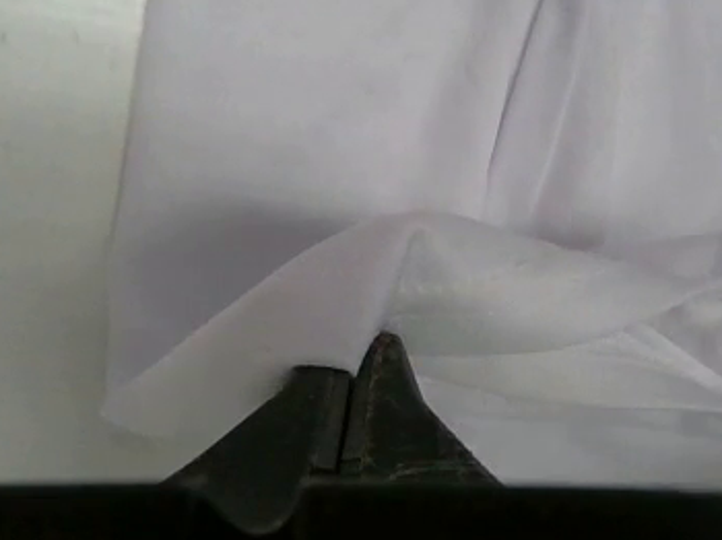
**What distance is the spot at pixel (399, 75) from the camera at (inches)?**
9.9in

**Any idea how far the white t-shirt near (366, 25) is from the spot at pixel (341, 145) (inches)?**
1.5in

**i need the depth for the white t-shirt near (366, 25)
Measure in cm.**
24.5cm

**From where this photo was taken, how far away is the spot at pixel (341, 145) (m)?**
0.253m

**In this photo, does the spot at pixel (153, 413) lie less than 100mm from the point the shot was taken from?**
no

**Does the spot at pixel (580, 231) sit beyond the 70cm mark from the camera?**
no

